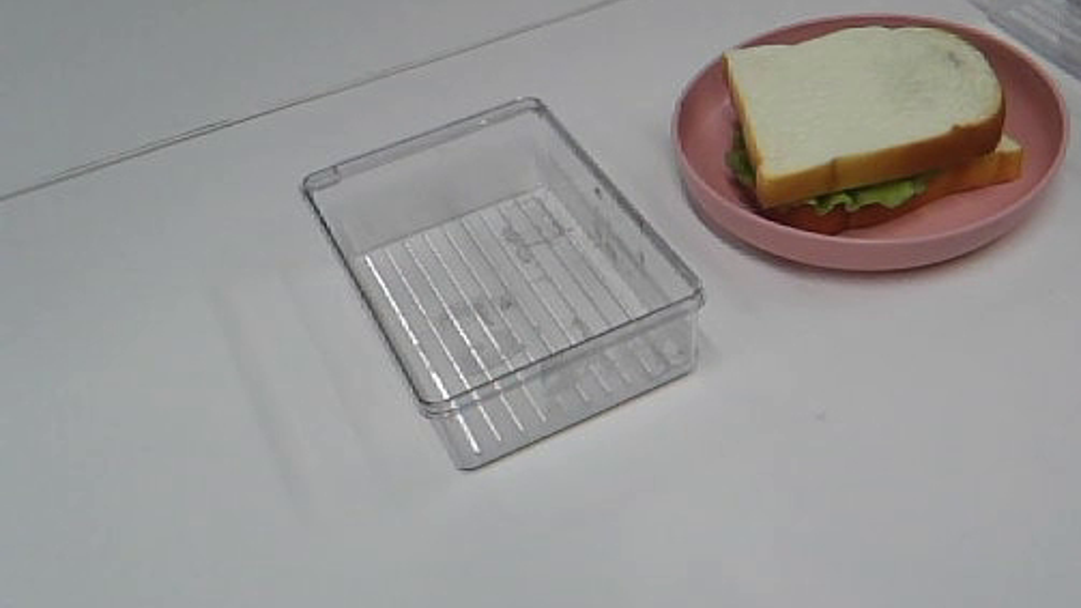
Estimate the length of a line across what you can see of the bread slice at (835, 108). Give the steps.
Actual size ≈ 13.2 cm
Opposite edges: (743, 130), (993, 73)
Size in pixels = √((993 - 743)² + (130 - 73)²) = 256 px
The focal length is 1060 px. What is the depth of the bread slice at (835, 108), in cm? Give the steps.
Distance from the camera = focal length × actual size / size in pixels = 1060 × 13.2 / 256 = 54.7 cm
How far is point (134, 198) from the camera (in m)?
0.617
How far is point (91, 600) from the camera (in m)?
0.436
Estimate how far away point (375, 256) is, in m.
0.569
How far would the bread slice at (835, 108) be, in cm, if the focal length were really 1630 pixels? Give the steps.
Distance from the camera = focal length × actual size / size in pixels = 1630 × 13.2 / 256 = 84.0 cm
